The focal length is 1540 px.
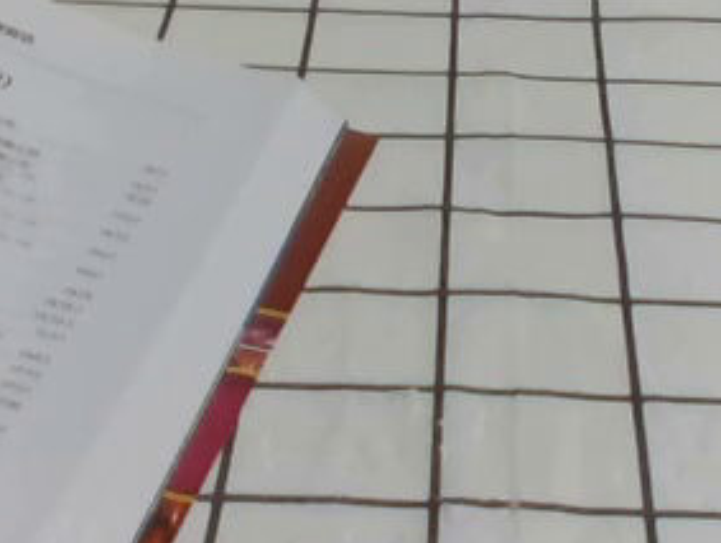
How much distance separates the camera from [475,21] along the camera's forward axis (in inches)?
20.57

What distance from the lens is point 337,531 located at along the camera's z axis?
331mm

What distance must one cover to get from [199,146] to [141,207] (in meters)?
0.035

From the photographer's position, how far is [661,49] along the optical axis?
0.514 metres

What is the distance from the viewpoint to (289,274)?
0.402 metres

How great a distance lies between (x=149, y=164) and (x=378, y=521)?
144 mm

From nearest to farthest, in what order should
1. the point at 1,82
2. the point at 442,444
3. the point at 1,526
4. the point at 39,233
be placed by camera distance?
1. the point at 1,526
2. the point at 442,444
3. the point at 39,233
4. the point at 1,82

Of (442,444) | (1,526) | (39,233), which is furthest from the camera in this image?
(39,233)

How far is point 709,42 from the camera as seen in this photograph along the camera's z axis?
519 mm

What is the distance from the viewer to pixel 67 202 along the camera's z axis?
41.7cm

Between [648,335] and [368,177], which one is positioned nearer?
[648,335]

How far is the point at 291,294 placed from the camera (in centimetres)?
39.6

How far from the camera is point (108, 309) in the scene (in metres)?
0.379

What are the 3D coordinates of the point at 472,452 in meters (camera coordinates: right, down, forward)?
(0.026, 0.042, 0.353)

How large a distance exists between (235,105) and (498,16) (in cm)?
11.1

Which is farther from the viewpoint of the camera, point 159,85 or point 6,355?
point 159,85

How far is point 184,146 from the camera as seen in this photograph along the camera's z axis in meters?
0.442

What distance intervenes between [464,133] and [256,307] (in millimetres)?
108

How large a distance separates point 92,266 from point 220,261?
1.24 inches

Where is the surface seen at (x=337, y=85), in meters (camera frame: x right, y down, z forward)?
(-0.007, -0.057, 0.481)

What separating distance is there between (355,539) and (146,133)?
163mm

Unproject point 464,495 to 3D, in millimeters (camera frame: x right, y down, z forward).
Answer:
(23, 50, 342)
